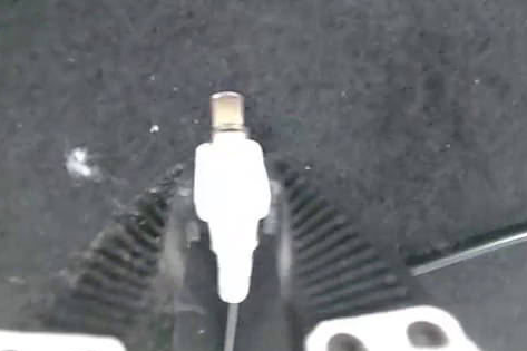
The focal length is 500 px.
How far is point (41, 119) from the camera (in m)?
0.11
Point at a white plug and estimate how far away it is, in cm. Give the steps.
Location: (231, 205)
Opposite edges: (193, 199), (271, 199)
Apparent span = 271 - 193 = 78 px
True span ~ 1.7 cm
Depth = focal length * true span / apparent span = 500 * 1.7 / 78 = 10.9 cm
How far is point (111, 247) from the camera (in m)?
0.09
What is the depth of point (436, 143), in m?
0.13
